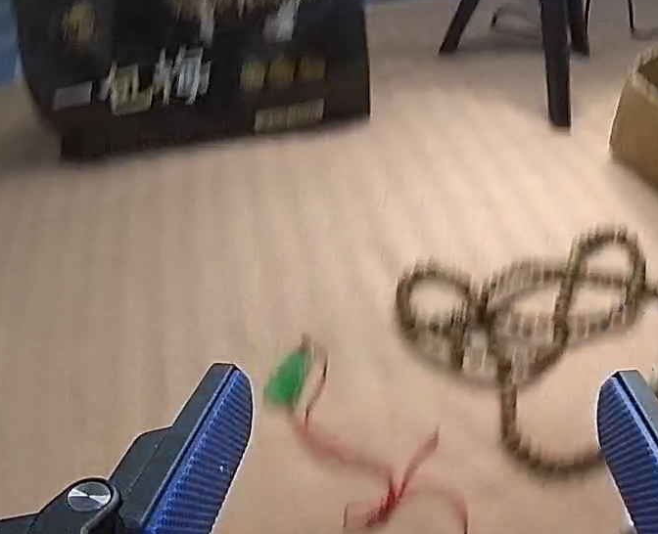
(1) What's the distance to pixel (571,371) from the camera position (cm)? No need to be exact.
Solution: The depth is 25 centimetres.
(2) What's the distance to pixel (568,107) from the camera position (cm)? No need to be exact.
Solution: The depth is 39 centimetres.
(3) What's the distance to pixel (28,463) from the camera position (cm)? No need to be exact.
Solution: The depth is 25 centimetres.
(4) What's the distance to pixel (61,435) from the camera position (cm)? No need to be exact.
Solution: The depth is 26 centimetres.
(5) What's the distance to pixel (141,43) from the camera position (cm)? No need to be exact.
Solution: The depth is 36 centimetres.
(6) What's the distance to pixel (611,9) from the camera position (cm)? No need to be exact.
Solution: The depth is 51 centimetres.
